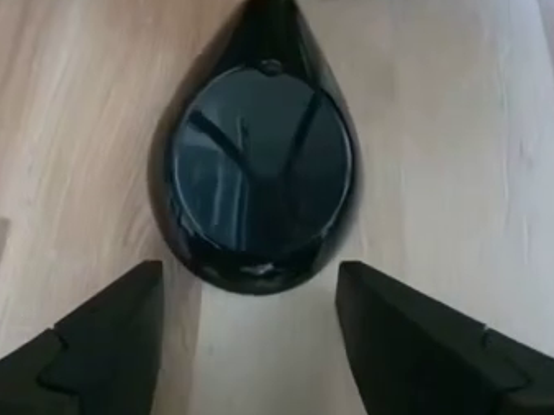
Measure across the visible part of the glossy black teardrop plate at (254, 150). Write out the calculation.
Physical size: about 4.6 cm
Edge pixels: (149, 189), (339, 95)
Apparent size = sqrt((339 - 149)^2 + (189 - 95)^2) = 212 px
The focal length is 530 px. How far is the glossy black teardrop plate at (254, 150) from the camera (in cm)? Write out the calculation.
Depth = focal length * physical size / apparent size = 530 * 4.6 / 212 = 11.5 cm
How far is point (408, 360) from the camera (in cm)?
7.7
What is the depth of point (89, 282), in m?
0.113
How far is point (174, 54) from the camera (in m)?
0.139
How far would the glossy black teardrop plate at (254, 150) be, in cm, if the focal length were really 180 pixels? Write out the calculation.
Depth = focal length * physical size / apparent size = 180 * 4.6 / 212 = 3.9 cm
